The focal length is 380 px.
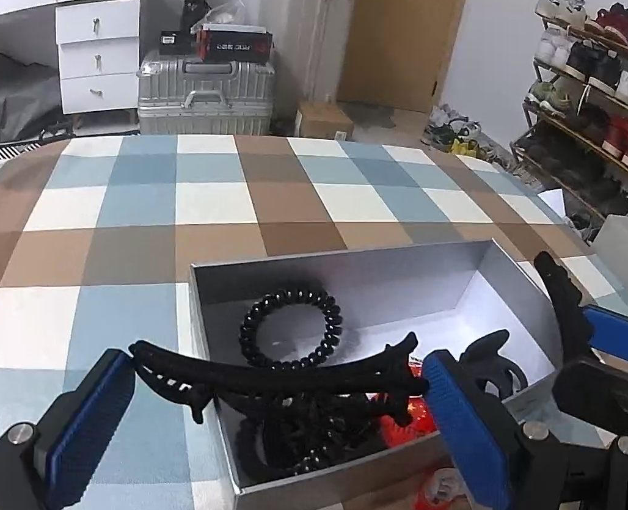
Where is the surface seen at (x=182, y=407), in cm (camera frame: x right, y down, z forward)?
(-6.2, 7.4, 16.3)

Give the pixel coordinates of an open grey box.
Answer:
[307, 496]

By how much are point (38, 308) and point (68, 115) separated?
148.1 centimetres

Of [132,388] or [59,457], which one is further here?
[132,388]

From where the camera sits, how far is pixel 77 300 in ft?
0.64

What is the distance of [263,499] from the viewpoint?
9.5cm

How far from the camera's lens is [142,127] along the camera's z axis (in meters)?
1.14

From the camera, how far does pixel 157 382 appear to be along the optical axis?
9.8 cm

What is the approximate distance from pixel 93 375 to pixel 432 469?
0.16 metres

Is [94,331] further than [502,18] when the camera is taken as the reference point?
No

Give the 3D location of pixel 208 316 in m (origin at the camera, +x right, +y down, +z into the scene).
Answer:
(-0.048, 0.029, 0.167)

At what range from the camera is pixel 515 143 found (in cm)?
148.5

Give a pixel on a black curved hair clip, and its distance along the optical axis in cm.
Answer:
[270, 377], 10.1 cm

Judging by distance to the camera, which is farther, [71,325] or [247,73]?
[247,73]

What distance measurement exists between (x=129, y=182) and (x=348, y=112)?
5.894 ft

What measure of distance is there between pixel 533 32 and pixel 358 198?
1862 millimetres

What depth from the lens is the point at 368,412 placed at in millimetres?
104

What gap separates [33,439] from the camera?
2.23 inches

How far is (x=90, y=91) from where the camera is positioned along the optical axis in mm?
1194
